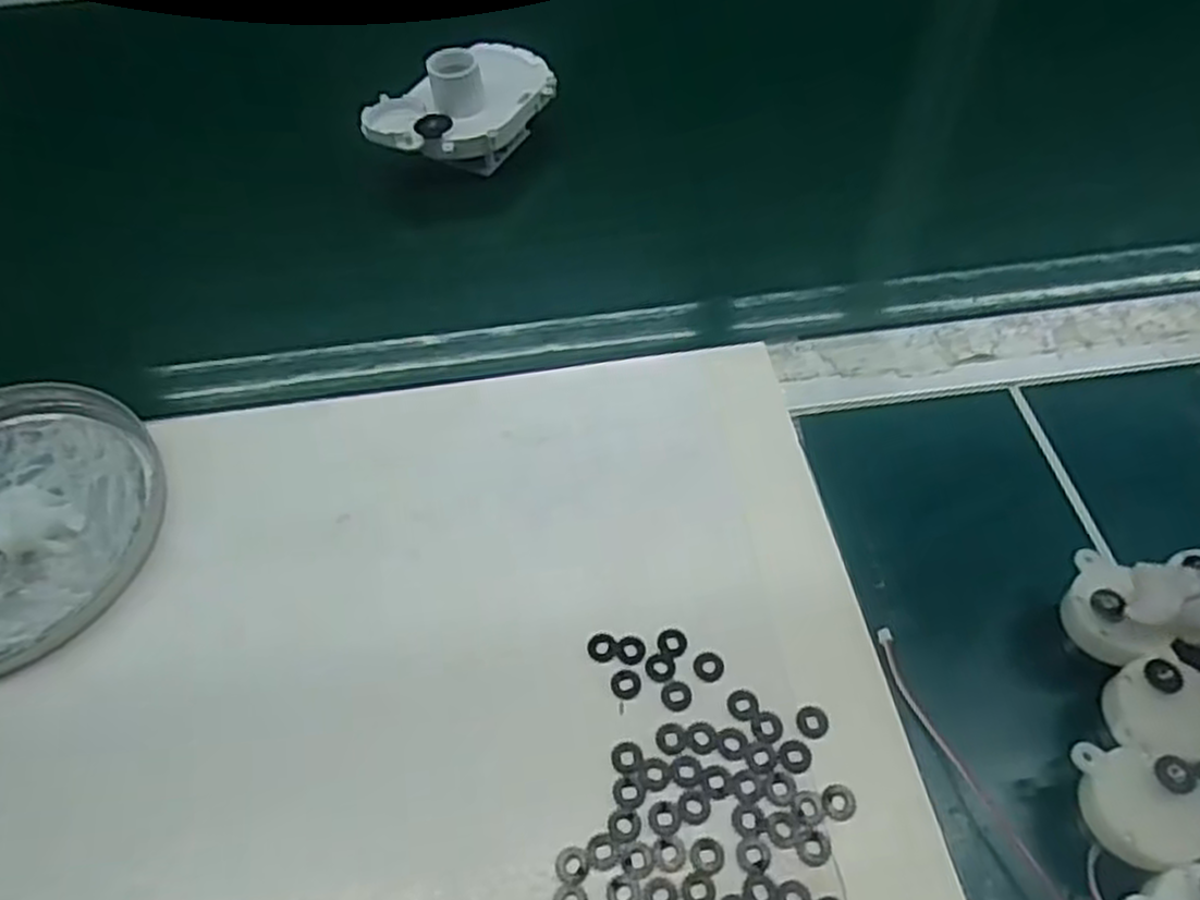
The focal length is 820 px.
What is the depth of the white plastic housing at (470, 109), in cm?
44.8
